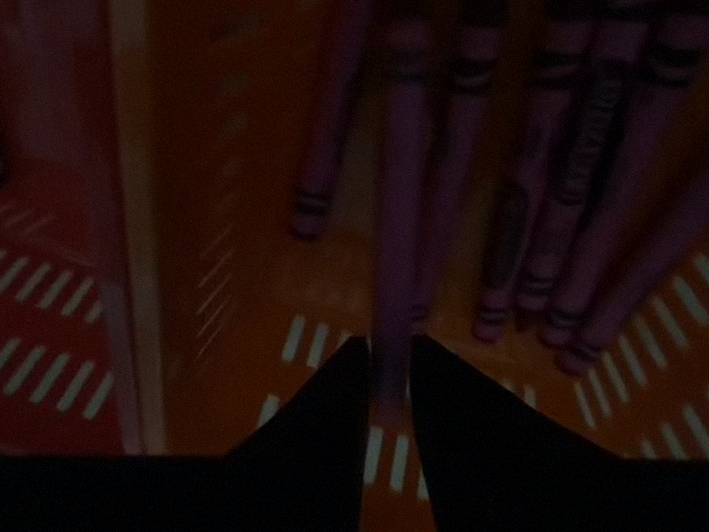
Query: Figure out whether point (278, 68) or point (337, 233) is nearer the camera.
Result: point (278, 68)
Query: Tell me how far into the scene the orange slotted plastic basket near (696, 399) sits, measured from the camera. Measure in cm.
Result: 9.6 centimetres
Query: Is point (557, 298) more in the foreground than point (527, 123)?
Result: no
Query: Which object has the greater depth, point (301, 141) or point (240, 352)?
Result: point (240, 352)
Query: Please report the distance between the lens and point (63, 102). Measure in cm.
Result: 11.1 centimetres
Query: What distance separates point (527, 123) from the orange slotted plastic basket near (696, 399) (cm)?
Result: 6.5 centimetres
